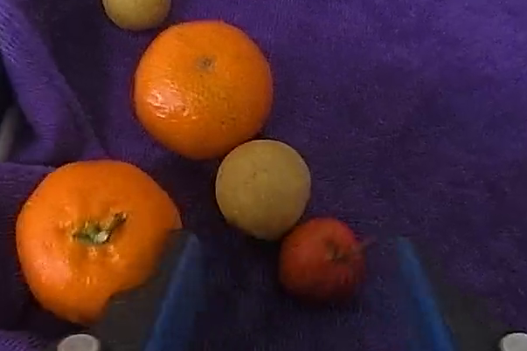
Between the purple towel and the small red fruit, the more distant from the lens is the purple towel.
Width-wise, the small red fruit comes in at 2.3 cm.
Going straight from the purple towel seen at (439, 26) to the small red fruit seen at (320, 260) covers 12.2 cm.
